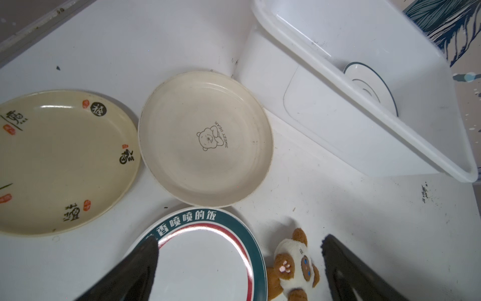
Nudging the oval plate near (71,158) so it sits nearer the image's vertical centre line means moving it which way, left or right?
Right.
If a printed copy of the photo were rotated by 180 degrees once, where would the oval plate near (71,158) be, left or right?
Right.
